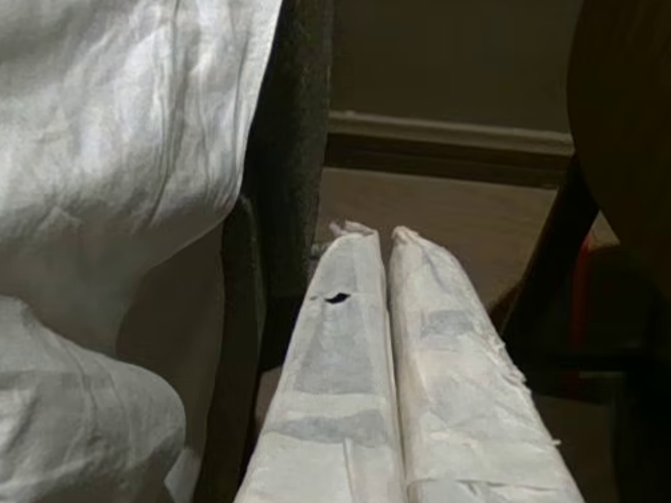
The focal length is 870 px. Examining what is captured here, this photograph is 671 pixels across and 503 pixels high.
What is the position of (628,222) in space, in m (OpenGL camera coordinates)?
(0.130, 0.013, -0.391)

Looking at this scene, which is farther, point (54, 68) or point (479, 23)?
point (479, 23)

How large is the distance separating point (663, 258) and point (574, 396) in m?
0.487

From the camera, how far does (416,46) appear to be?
2.790 ft

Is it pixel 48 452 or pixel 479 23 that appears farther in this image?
pixel 479 23

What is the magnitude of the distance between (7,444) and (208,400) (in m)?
0.254

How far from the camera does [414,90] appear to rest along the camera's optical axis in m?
0.906

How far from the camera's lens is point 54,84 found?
0.776 ft

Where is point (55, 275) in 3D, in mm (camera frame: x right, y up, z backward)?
(-76, -7, -231)

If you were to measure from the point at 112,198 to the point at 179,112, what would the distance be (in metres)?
0.045

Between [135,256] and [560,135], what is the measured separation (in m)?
0.731

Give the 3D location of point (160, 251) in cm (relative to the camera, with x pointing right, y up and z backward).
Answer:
(-5.8, 0.0, -28.6)

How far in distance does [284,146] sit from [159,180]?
31.7 centimetres

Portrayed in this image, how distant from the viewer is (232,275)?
1.834ft

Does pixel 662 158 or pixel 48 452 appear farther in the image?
pixel 662 158

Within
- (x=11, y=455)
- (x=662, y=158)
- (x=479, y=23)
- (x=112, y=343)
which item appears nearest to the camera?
(x=11, y=455)

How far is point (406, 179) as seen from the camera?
956mm

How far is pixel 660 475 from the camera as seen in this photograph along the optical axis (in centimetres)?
79.8

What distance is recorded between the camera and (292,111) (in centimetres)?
55.0

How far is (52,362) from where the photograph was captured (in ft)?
0.726

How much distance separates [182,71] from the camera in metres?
0.279

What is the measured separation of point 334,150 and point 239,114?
25.67 inches

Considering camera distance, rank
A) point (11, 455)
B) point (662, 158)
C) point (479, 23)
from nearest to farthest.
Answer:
point (11, 455) < point (662, 158) < point (479, 23)
